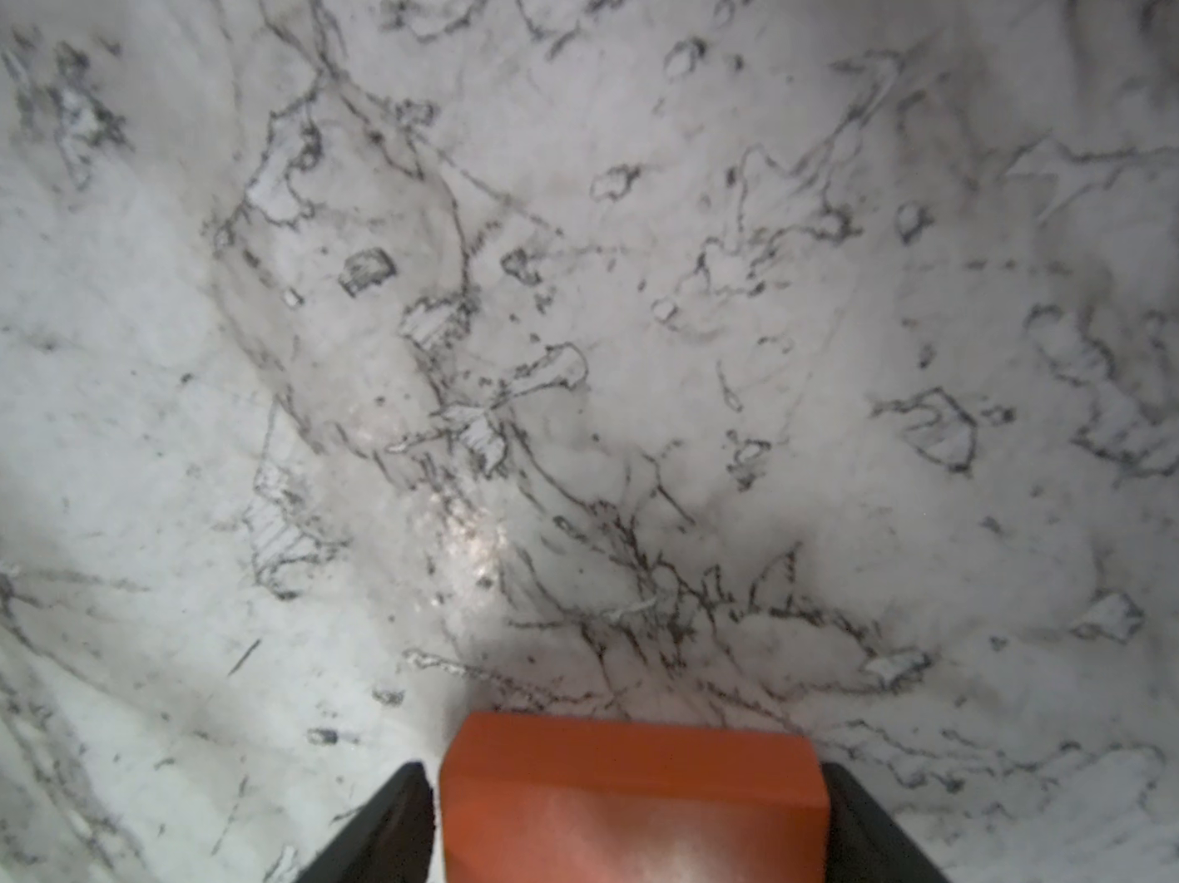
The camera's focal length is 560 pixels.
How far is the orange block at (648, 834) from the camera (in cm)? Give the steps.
True size ≈ 5.9 cm
Opposite edges: (442, 816), (825, 851)
Apparent size = √((825 − 442)² + (851 − 816)²) = 385 px
Distance = focal length × true size ÷ apparent size = 560 × 5.9 ÷ 385 = 8.6 cm
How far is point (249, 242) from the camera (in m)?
0.088
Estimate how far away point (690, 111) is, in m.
0.077
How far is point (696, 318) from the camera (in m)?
0.083
